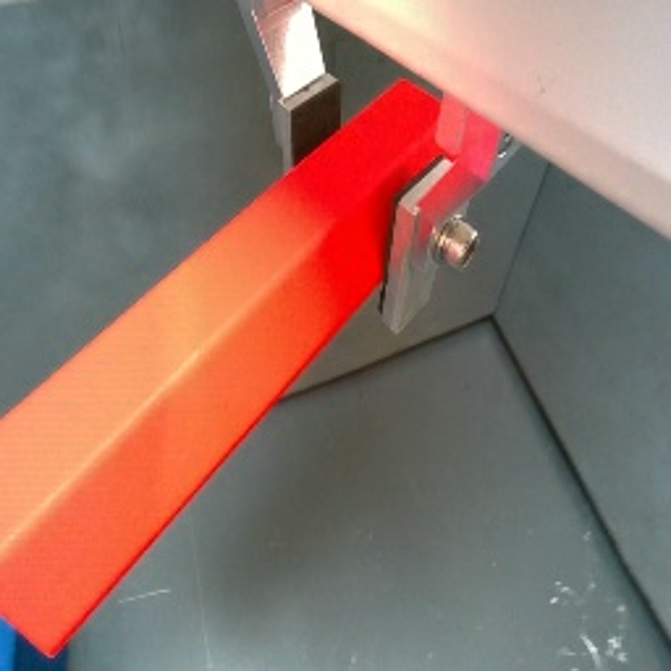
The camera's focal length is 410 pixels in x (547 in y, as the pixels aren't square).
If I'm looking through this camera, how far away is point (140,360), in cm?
9.6 centimeters
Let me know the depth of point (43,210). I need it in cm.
23.5 centimeters
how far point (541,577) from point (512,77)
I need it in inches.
10.1 inches
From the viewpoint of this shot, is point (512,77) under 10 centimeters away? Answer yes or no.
yes
